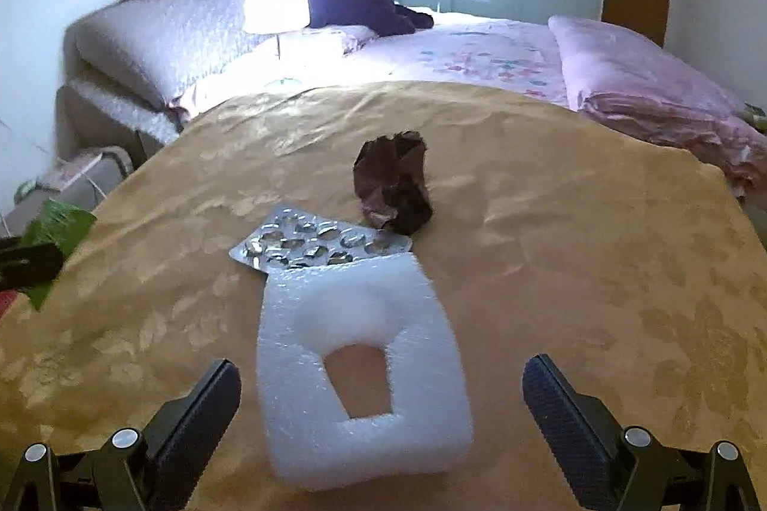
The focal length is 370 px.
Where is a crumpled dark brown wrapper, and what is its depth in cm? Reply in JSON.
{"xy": [394, 182], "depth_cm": 22.0}
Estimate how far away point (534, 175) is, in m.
0.255
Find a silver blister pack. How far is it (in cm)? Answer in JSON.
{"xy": [319, 244], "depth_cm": 20.9}
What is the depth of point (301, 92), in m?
0.393
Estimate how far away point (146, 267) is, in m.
0.201
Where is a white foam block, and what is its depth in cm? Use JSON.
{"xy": [360, 360], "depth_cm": 15.7}
